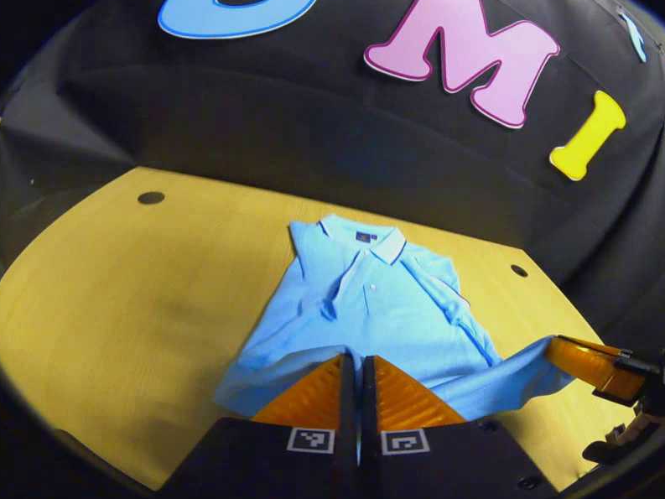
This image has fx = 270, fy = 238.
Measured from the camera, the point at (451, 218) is 0.56 m away.
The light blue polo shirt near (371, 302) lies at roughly 0.35 m from the camera.
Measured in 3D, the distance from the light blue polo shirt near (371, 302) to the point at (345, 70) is 0.39 m.
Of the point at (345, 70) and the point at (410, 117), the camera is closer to the point at (345, 70).
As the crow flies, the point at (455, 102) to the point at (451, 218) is 0.30 m.
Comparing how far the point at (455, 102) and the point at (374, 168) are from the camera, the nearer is the point at (455, 102).
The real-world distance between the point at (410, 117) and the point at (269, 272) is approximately 0.35 m.
